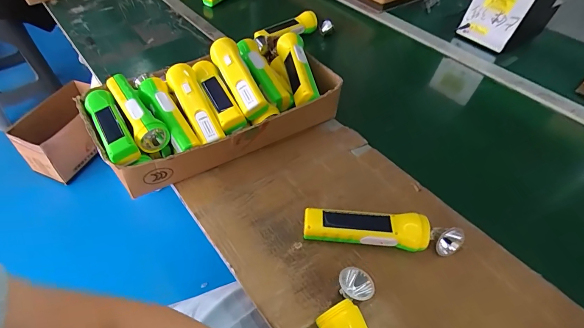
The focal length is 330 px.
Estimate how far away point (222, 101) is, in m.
0.546
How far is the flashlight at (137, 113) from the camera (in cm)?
54.2
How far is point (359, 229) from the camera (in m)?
0.444
